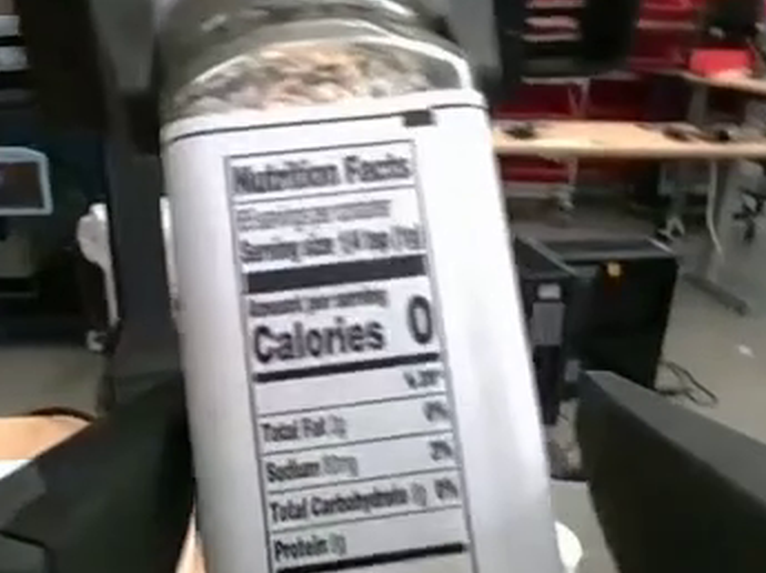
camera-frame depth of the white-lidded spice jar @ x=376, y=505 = 3.3 inches
